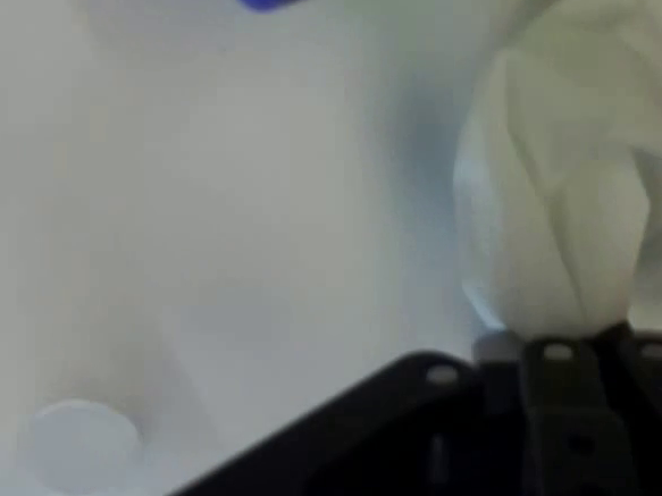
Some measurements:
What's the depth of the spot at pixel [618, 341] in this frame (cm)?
Approx. 13.2 cm
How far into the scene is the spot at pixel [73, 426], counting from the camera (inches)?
Approx. 7.2 in
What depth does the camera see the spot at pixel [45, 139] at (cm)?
Approx. 16.1 cm
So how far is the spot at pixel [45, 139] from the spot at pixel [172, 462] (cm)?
Approx. 7.6 cm
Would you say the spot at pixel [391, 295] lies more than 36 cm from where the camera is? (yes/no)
No
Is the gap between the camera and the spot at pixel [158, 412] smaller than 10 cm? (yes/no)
No
